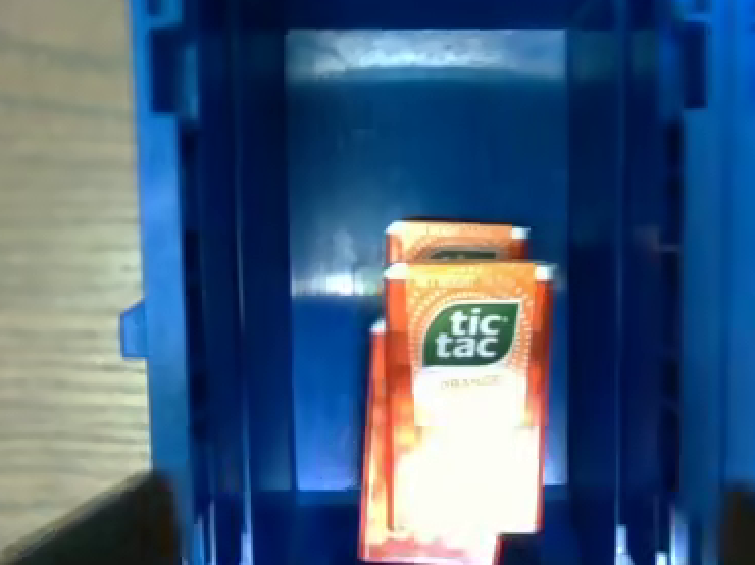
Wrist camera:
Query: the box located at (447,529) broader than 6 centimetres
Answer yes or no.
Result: No
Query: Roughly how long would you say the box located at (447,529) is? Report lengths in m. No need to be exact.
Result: 0.06
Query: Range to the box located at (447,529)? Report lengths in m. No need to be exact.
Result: 0.16
